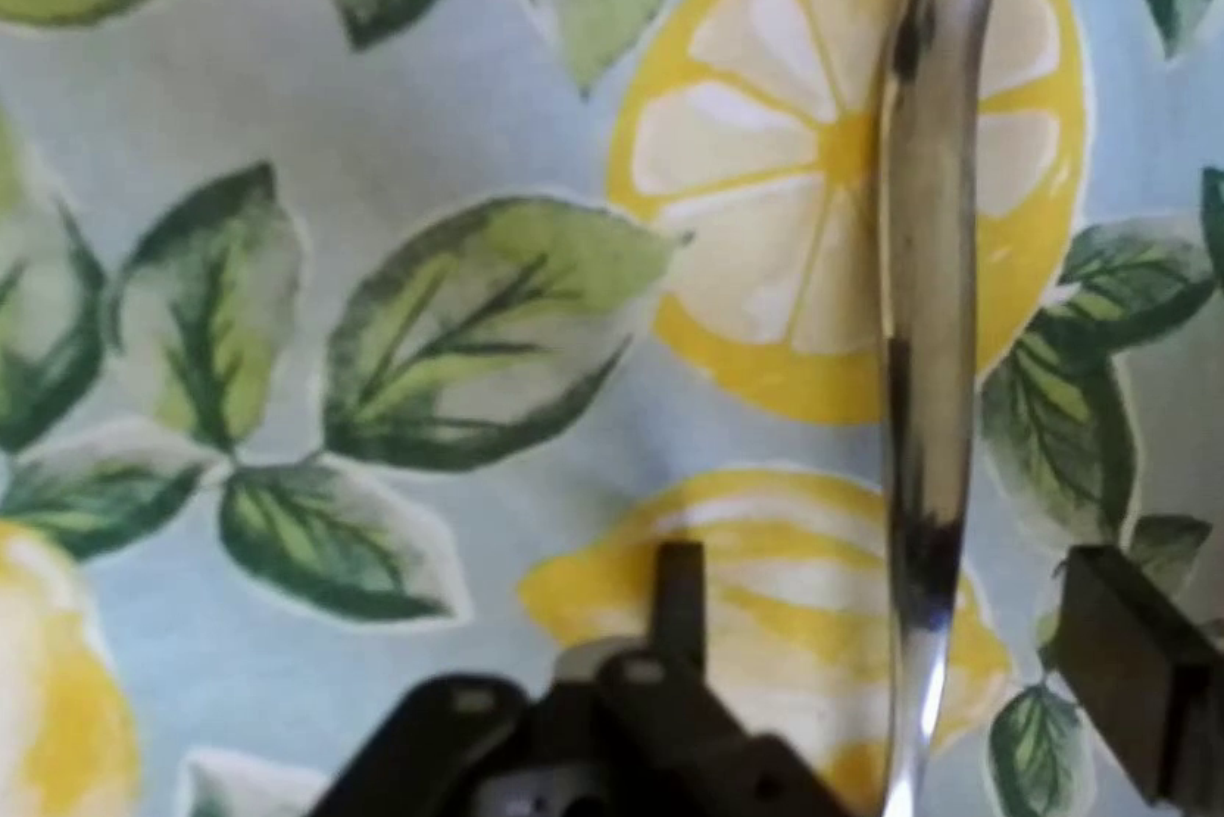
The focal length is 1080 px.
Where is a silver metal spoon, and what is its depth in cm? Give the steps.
Location: (926, 122)
Edges: (884, 404), (971, 408)
Size in the image = sqrt((971 - 884)**2 + (408 - 404)**2) = 87 px
Actual size ~ 1.4 cm
Depth = focal length * actual size / size in the image = 1080 * 1.4 / 87 = 17.4 cm
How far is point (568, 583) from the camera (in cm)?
16.5
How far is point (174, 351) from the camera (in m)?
0.141
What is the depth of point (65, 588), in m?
0.144
